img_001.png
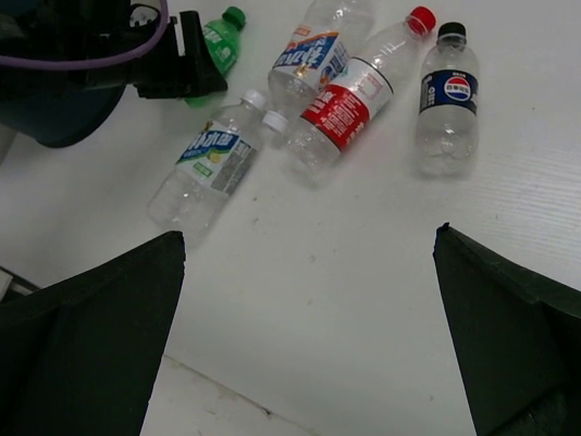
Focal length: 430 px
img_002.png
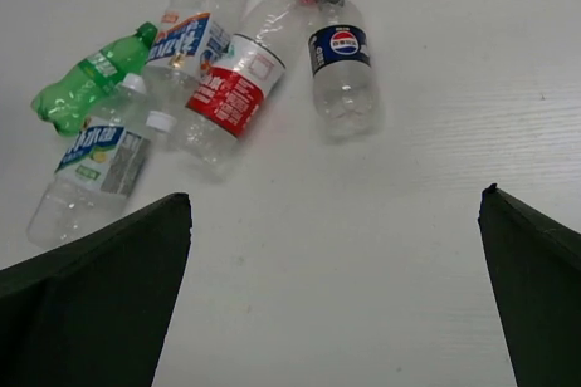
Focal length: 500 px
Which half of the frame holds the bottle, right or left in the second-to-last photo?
right
